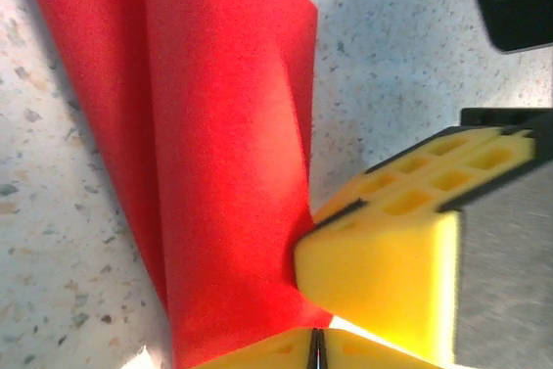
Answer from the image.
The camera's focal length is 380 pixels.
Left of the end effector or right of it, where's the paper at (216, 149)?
left

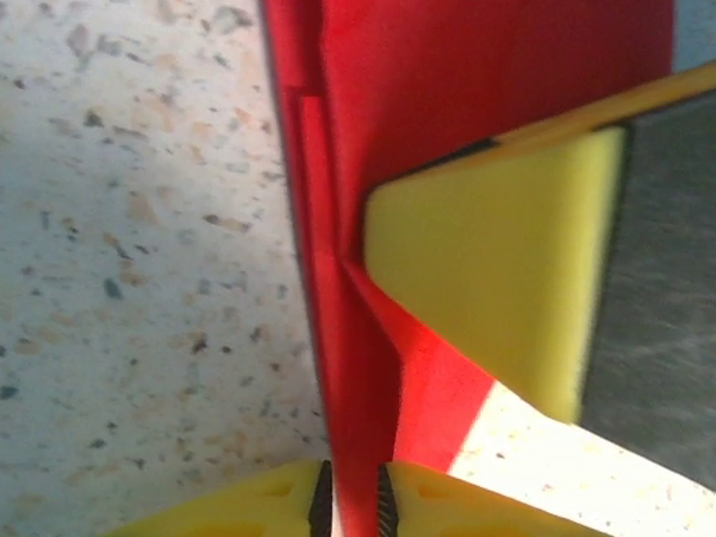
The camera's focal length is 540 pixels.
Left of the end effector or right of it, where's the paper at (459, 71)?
right

